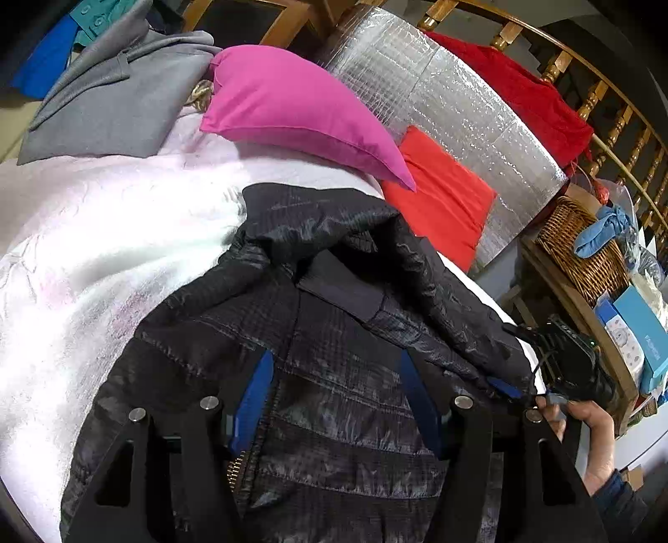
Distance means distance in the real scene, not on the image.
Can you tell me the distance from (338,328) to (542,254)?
95.3 cm

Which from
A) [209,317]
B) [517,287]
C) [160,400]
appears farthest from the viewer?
[517,287]

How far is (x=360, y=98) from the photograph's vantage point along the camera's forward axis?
69.8 centimetres

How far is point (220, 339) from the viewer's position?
142 mm

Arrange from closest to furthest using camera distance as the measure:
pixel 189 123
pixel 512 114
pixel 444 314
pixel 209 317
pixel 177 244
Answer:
pixel 209 317, pixel 177 244, pixel 444 314, pixel 189 123, pixel 512 114

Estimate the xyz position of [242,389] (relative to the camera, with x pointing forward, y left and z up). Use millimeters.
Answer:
(80, 32, -36)

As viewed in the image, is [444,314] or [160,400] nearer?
[160,400]

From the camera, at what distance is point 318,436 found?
13.8 cm

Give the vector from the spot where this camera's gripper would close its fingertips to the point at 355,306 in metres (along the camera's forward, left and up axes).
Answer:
(0.108, -0.020, 0.015)

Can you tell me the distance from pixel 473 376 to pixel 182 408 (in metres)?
0.29

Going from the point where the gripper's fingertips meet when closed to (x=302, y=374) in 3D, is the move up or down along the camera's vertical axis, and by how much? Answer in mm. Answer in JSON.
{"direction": "down", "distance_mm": 25}

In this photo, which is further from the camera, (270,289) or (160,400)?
(270,289)

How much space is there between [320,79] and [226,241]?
1.018 feet

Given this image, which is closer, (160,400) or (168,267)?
(160,400)

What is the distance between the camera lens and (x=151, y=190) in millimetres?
218

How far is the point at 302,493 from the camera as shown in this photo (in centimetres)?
10.5

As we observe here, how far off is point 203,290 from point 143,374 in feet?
0.23

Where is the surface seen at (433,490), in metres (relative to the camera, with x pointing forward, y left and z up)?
(0.135, -0.075, -0.154)

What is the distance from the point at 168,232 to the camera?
19.1cm

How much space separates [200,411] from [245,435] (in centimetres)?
1.7

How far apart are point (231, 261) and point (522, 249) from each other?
1.16 metres

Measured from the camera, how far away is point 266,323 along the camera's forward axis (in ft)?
0.57

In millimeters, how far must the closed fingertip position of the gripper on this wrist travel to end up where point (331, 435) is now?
61

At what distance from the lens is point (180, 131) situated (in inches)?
12.49

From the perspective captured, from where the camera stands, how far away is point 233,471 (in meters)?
0.10

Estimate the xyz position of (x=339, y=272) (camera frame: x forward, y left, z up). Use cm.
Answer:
(25.1, -0.6, 1.3)

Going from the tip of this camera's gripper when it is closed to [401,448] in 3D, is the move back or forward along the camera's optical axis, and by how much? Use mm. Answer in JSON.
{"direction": "forward", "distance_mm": 25}
